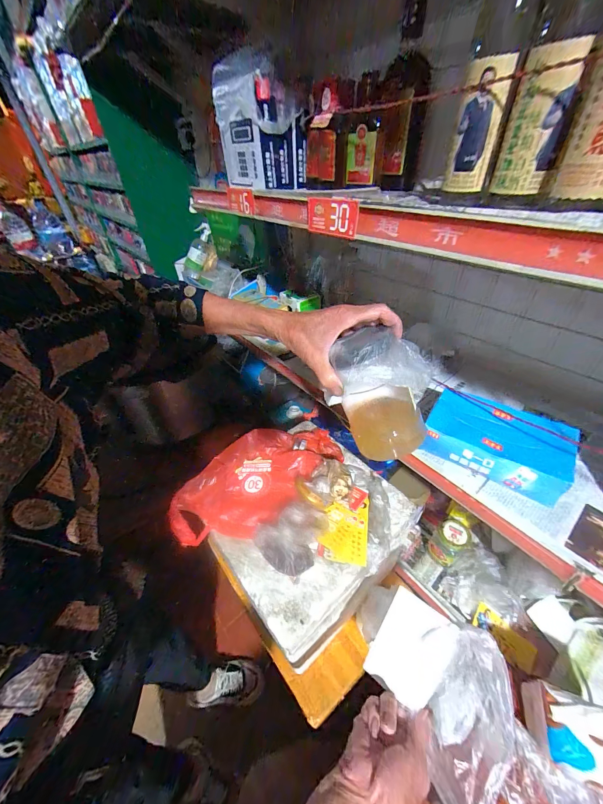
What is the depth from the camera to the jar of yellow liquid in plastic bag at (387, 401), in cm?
36.5
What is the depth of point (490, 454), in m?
0.428
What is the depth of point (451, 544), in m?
0.616
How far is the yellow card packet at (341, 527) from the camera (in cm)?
45.3
